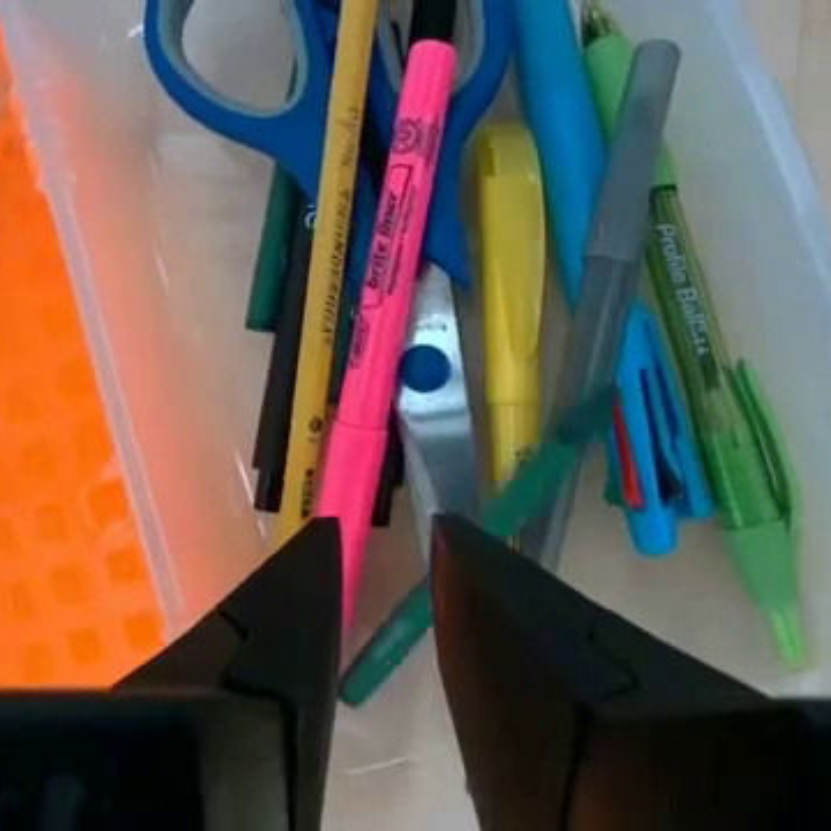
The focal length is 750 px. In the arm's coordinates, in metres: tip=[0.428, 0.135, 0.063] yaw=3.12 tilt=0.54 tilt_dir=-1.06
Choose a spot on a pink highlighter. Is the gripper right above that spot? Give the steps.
Pink highlighter: pixel (379, 326)
Spot straight below the gripper: (448, 536)
Error right in the picture ≈ -0.010 m
Error up in the picture ≈ 0.042 m
Picture right, in the arm's axes = (cos(yaw), sin(yaw)) = (cos(3.12), sin(3.12)) = (-1.000, 0.022)
Picture up, in the arm's axes = (-sin(yaw), cos(yaw)) = (-0.022, -1.000)
Move = error right * picture right + error up * picture up = -0.010 * (-1.000, 0.022) + 0.042 * (-0.022, -1.000) = (0.009, -0.042) m
Target = tip + move = (0.428, 0.135) + (0.009, -0.042) = (0.437, 0.093) m
Distance to move = sqrt(0.009^2 + (-0.042)^2) = 0.043 m
Lined up (within 0.02 m)? 0.043 >= 0.02, so no
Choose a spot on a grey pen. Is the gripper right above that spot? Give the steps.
Grey pen: pixel (622, 211)
Spot straight below the gripper: (448, 536)
Error right in the picture ≈ 0.037 m
Error up in the picture ≈ 0.062 m
Picture right, in the arm's axes = (cos(yaw), sin(yaw)) = (cos(3.12), sin(3.12)) = (-1.000, 0.022)
Picture up, in the arm's axes = (-sin(yaw), cos(yaw)) = (-0.022, -1.000)
Move = error right * picture right + error up * picture up = 0.037 * (-1.000, 0.022) + 0.062 * (-0.022, -1.000) = (-0.038, -0.061) m
Target = tip + move = (0.428, 0.135) + (-0.038, -0.061) = (0.390, 0.074) m
Distance to move = sqrt((-0.038)^2 + (-0.061)^2) = 0.072 m
Lined up (within 0.02 m)? 0.072 >= 0.02, so no
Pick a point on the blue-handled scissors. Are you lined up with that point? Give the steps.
Blue-handled scissors: pixel (282, 130)
Spot straight below the gripper: (448, 536)
Error right in the picture ≈ -0.030 m
Error up in the picture ≈ 0.086 m
Picture right, in the arm's axes = (cos(yaw), sin(yaw)) = (cos(3.12), sin(3.12)) = (-1.000, 0.022)
Picture up, in the arm's axes = (-sin(yaw), cos(yaw)) = (-0.022, -1.000)
Move = error right * picture right + error up * picture up = -0.030 * (-1.000, 0.022) + 0.086 * (-0.022, -1.000) = (0.028, -0.087) m
Target = tip + move = (0.428, 0.135) + (0.028, -0.087) = (0.456, 0.048) m
Distance to move = sqrt(0.028^2 + (-0.087)^2) = 0.091 m
Lined up (within 0.02 m)? 0.091 >= 0.02, so no
